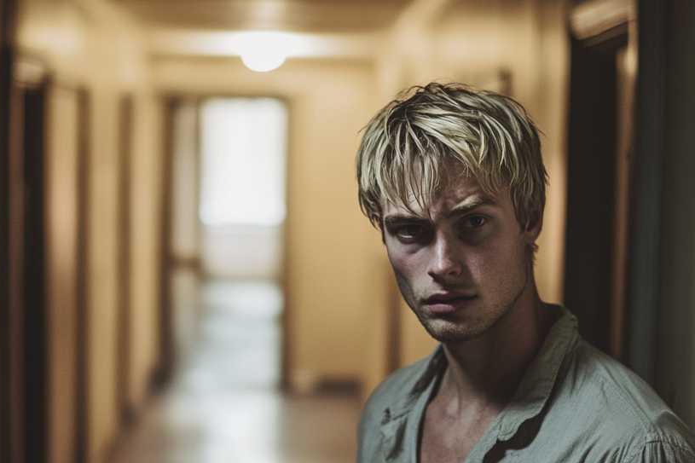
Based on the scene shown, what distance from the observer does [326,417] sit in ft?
22.1

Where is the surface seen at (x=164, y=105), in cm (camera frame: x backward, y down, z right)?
(-784, -107, -155)

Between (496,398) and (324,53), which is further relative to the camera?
(324,53)

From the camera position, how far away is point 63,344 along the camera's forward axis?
4502 millimetres

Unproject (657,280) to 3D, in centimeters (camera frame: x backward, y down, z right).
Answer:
(-171, 9, 58)

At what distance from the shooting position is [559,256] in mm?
2390

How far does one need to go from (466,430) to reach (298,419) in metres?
5.41

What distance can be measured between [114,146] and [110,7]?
0.97m

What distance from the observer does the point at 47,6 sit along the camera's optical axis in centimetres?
404

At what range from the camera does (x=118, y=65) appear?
610cm

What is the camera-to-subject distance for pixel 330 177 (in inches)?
310

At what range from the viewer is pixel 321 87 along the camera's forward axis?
25.6 feet

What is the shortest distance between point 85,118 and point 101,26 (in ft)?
2.48

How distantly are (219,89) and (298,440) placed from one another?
3.11 meters

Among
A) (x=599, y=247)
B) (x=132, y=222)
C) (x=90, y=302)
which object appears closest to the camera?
(x=599, y=247)

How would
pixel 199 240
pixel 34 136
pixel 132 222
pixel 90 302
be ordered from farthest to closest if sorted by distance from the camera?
1. pixel 199 240
2. pixel 132 222
3. pixel 90 302
4. pixel 34 136

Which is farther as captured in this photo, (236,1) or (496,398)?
(236,1)

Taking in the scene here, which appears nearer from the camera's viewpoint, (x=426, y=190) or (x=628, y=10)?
(x=426, y=190)

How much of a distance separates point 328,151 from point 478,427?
21.6ft

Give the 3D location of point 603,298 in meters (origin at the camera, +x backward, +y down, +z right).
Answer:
(-2.45, 0.18, 0.69)

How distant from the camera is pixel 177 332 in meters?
8.56

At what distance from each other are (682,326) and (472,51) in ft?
7.15

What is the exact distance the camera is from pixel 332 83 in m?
7.79
